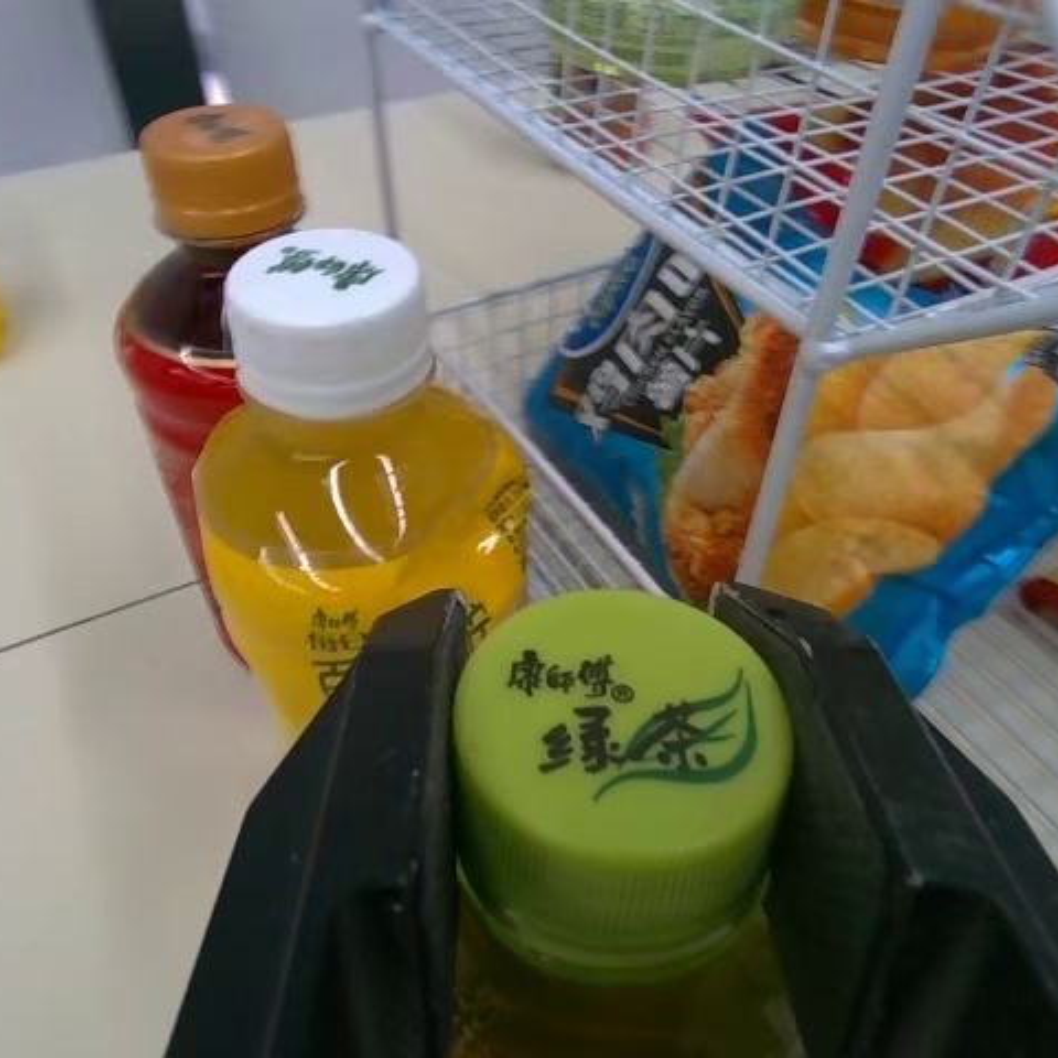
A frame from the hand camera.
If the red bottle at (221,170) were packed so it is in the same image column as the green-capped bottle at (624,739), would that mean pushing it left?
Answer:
no
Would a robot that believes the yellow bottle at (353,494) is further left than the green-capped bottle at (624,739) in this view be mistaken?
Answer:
no
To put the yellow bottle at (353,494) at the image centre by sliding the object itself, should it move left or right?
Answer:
right
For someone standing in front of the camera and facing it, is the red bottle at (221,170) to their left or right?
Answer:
right
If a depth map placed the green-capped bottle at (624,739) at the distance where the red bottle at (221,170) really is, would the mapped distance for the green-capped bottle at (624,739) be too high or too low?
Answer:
too high
